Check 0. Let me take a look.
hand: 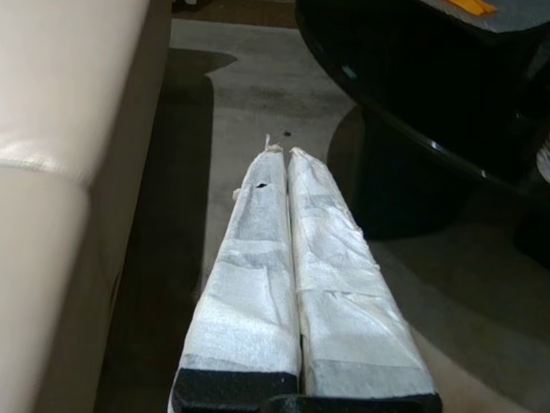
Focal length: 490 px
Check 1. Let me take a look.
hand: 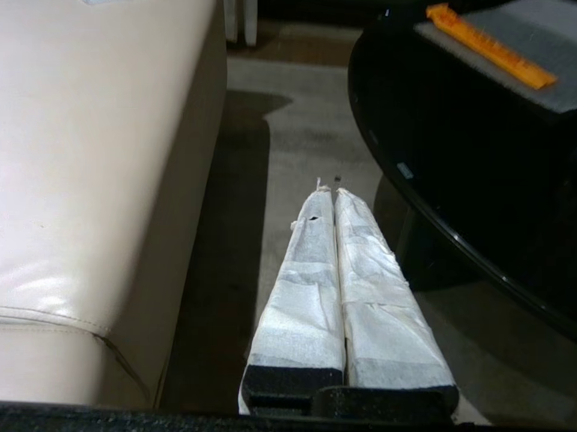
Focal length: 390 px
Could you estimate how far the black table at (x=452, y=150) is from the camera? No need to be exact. 49 cm.
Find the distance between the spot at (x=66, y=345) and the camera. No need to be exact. 31 cm.
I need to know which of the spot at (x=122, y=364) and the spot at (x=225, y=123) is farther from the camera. The spot at (x=225, y=123).
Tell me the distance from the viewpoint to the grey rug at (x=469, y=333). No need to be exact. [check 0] 90 cm.
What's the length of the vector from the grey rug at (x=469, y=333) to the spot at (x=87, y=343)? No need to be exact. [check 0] 69 cm.
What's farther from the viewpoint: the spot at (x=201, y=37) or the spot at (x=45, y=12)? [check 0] The spot at (x=201, y=37).
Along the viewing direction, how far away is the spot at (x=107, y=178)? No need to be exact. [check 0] 52 cm.
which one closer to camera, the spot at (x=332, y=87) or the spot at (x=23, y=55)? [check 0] The spot at (x=23, y=55).
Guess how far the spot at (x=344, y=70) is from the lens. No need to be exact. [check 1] 142 cm.
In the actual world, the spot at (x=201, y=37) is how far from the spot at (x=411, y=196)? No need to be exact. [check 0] 93 cm.
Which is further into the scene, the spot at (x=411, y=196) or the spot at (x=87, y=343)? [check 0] The spot at (x=411, y=196).
